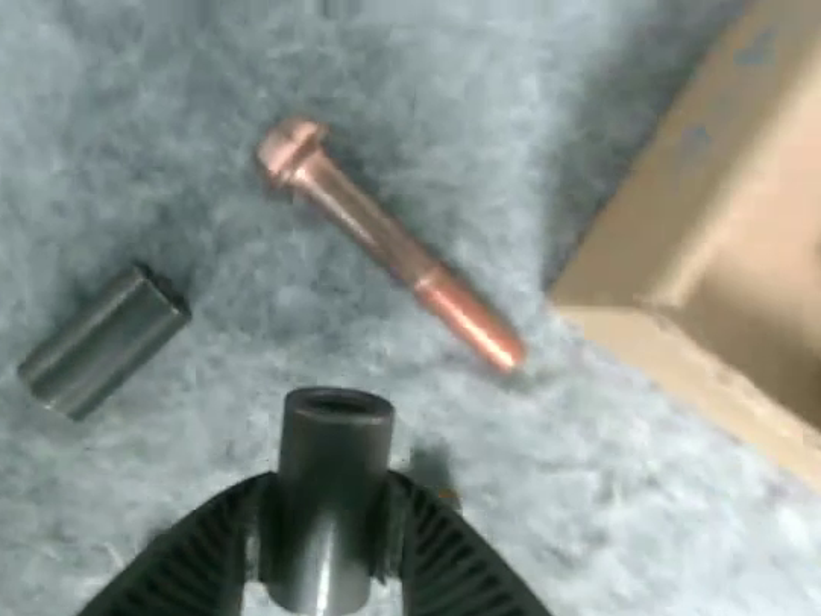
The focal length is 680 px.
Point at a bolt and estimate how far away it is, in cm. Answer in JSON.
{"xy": [380, 243], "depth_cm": 14.9}
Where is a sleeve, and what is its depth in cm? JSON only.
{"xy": [334, 434], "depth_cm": 10.6}
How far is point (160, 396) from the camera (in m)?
0.16
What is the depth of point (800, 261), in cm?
16.5
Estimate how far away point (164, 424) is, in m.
0.16
